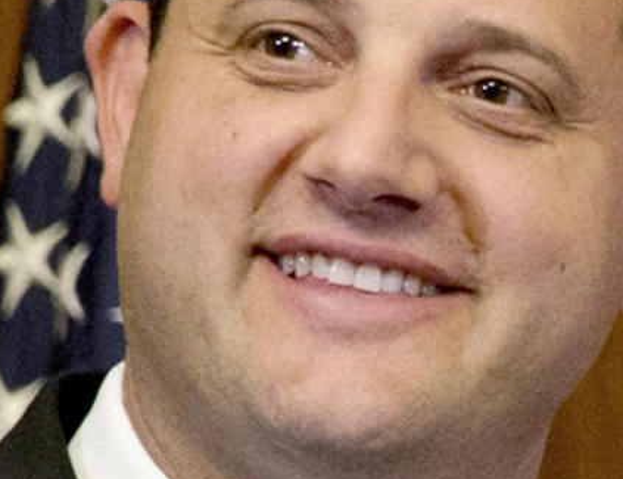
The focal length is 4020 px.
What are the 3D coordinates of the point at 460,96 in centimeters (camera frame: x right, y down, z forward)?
(13, -12, 348)

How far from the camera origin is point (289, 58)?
3474 mm

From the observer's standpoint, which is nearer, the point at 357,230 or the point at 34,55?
the point at 357,230

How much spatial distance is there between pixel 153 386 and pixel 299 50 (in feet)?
1.07

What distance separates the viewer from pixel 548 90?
11.7ft

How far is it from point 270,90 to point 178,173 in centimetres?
11

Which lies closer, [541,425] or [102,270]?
[541,425]

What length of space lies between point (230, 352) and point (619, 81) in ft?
1.88

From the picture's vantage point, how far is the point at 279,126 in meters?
3.37

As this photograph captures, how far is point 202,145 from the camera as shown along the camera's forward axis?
135 inches

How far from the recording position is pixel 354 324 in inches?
131

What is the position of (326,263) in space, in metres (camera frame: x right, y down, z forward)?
(0.01, 0.02, 3.37)

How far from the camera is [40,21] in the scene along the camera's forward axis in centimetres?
486

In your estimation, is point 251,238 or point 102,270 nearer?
point 251,238

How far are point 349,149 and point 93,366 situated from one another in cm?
151

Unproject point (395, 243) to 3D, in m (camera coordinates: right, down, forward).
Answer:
(0.07, 0.00, 3.32)

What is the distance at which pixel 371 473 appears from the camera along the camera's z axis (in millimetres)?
3391

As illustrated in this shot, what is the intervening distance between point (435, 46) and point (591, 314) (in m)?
0.31

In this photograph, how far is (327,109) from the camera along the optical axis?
3.36 meters

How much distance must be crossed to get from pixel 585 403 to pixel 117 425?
6.11 feet

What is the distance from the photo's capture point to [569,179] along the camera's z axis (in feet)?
11.7
